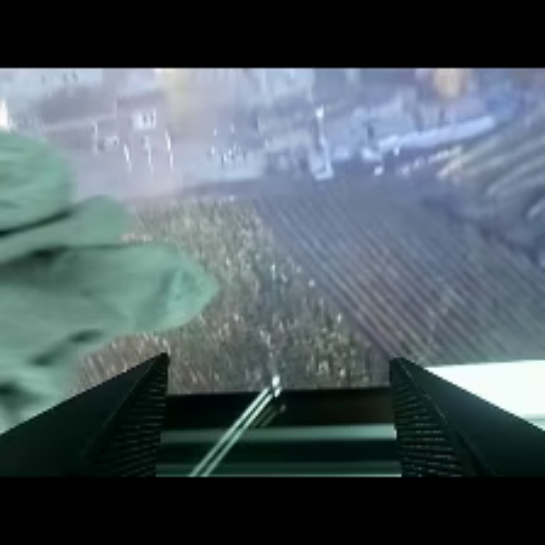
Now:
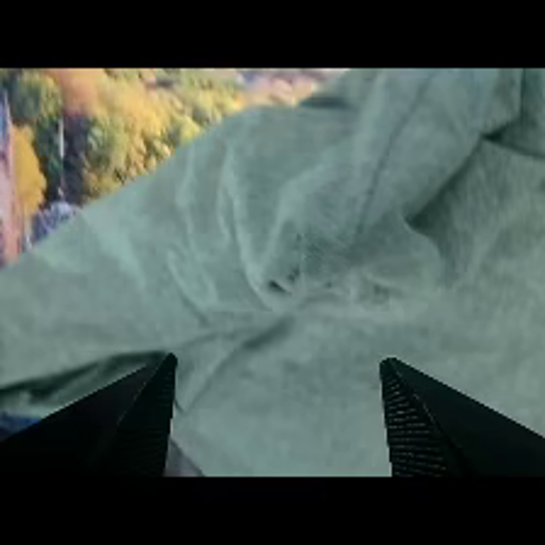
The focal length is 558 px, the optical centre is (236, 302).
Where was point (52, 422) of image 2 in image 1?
on the gripper
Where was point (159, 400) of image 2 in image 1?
on the gripper
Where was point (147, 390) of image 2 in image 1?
on the gripper
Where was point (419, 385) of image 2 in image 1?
on the gripper
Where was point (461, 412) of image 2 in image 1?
on the gripper
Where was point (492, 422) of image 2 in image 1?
on the gripper
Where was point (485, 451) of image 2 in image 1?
on the gripper
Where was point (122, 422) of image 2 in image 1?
on the gripper
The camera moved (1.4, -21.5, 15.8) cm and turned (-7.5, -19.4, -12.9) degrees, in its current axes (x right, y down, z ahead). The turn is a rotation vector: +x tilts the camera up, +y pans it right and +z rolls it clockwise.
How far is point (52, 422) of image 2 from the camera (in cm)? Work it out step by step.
In image 1: it moves with the camera, so can't triangulate
Estimated depth: about 12.5 cm
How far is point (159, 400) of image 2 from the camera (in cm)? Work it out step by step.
In image 1: it moves with the camera, so can't triangulate
Estimated depth: about 15.2 cm
